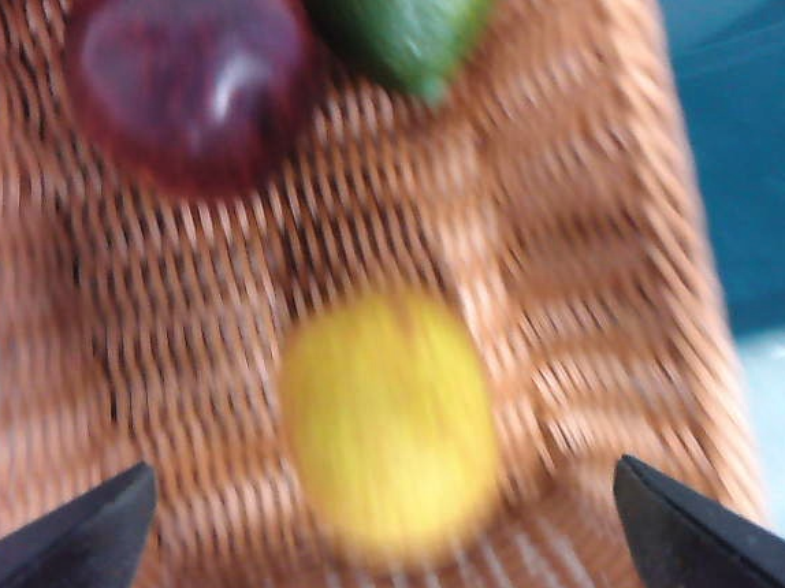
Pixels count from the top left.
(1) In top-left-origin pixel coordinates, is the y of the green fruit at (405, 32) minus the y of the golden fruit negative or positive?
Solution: negative
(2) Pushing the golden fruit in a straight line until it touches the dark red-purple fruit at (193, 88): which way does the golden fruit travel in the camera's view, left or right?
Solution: left
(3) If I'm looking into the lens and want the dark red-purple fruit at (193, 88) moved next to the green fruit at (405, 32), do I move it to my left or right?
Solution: left
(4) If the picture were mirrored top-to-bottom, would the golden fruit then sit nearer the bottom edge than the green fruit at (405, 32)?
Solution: no
